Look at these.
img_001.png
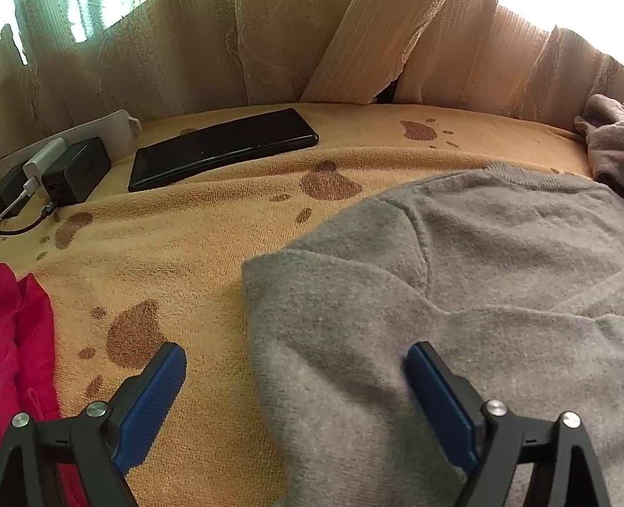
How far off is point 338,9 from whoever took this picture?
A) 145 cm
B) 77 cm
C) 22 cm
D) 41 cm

C) 22 cm

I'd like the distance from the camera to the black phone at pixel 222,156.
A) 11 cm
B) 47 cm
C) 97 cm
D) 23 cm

D) 23 cm

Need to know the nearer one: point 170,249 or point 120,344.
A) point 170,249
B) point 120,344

B) point 120,344

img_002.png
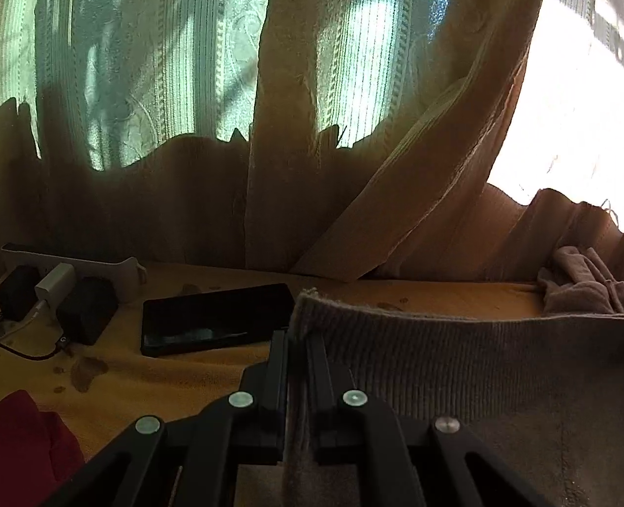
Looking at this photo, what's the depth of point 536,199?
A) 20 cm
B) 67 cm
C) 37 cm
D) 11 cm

C) 37 cm

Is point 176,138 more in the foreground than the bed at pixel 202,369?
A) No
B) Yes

A) No

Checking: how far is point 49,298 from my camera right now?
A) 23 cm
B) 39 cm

A) 23 cm

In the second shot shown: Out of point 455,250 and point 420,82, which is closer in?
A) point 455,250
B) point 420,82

B) point 420,82

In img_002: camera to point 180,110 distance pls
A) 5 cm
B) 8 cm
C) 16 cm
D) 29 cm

D) 29 cm

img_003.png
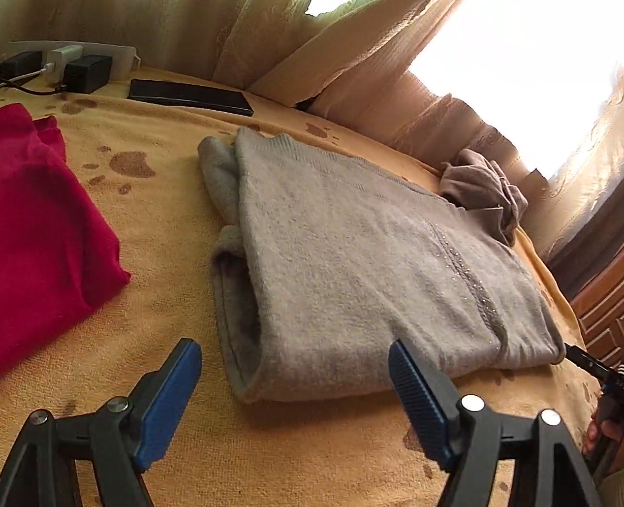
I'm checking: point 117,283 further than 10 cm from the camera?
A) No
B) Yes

B) Yes

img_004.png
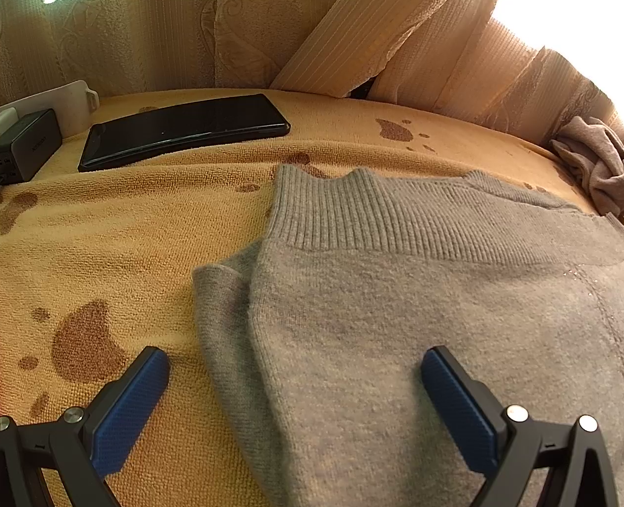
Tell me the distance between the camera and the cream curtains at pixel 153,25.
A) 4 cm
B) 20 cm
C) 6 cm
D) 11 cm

B) 20 cm

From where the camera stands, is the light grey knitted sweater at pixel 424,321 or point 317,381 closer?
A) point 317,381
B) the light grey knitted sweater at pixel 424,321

A) point 317,381

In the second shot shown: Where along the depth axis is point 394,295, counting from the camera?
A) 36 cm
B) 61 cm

A) 36 cm

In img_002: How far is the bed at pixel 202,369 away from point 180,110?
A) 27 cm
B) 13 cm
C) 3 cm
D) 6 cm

A) 27 cm

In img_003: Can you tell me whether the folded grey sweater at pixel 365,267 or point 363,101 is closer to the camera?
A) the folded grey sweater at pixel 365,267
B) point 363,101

A) the folded grey sweater at pixel 365,267

